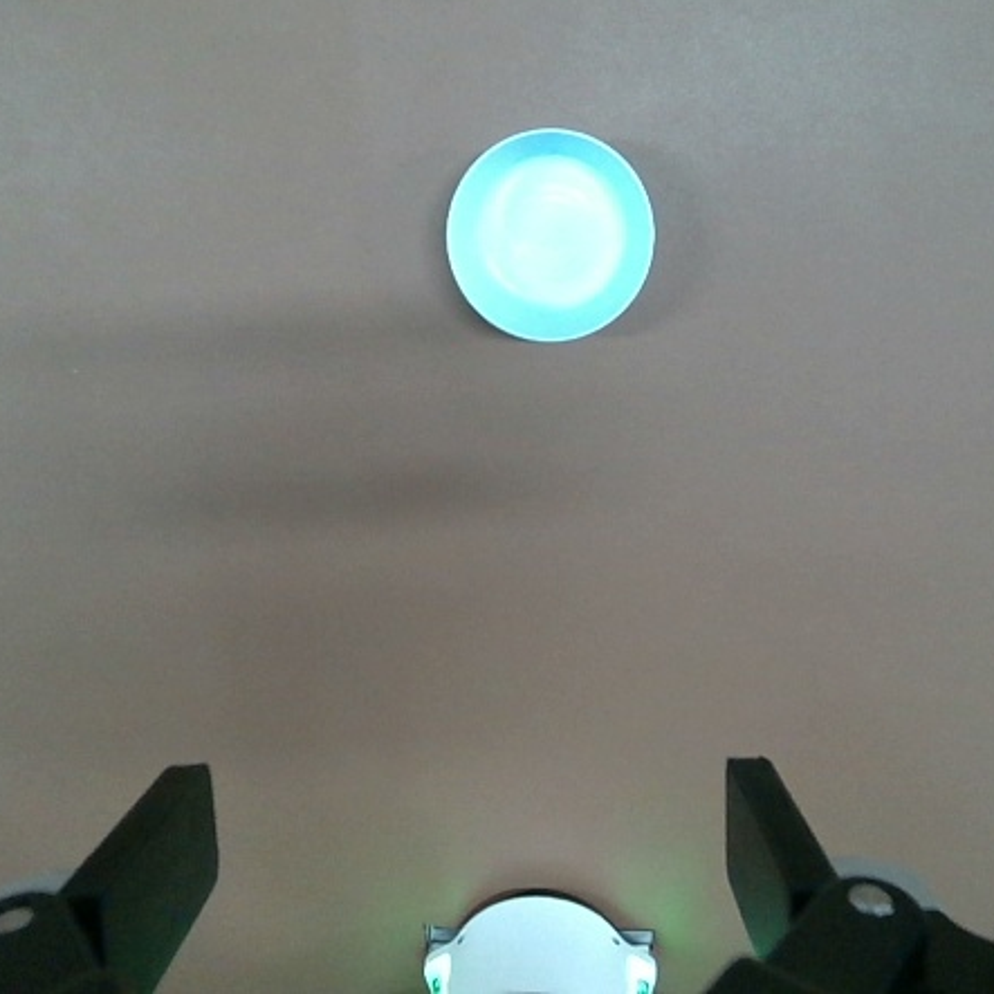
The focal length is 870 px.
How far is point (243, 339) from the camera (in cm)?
56.6
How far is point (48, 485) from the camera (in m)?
0.606
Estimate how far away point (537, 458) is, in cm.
57.9
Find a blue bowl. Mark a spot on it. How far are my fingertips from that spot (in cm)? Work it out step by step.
Where the fingertips would meet: at (471, 775), depth ≈ 16.4 cm
Blue bowl: at (550, 214), depth ≈ 52.5 cm
Forward = object depth − fingertip depth = 52.5 − 16.4 = 36.1 cm
Right of the fingertips ≈ 2.4 cm
Down from the fingertips ≈ -20.8 cm
Straight-line distance = √(forward² + right² + down²) = √(36.1² + 2.4² + (-20.8)²) = 41.7 cm
